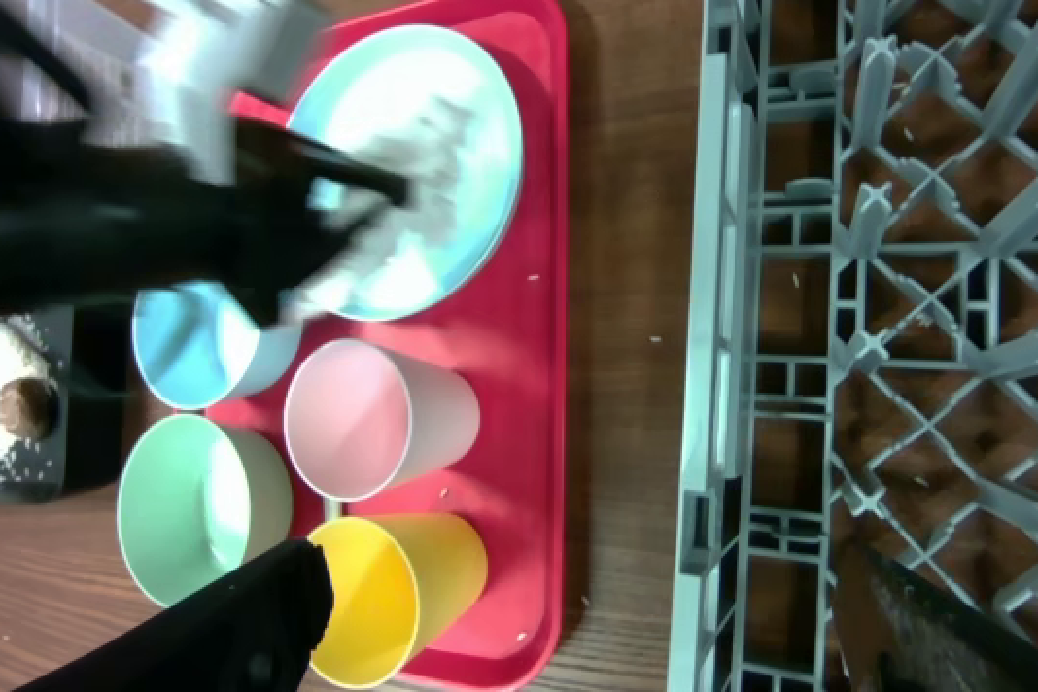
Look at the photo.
Width of the pink cup at (380, 411) please.
1. 15.3 centimetres
2. 42.2 centimetres
3. 25.4 centimetres
4. 9.2 centimetres
4
How far away does the pink cup at (380, 411) sit from the point where this was shot?
1. 19.0 centimetres
2. 34.7 centimetres
2
Quick one: depth of the red tray at (488, 333)?
1. 37.0 centimetres
2. 21.0 centimetres
3. 65.1 centimetres
1
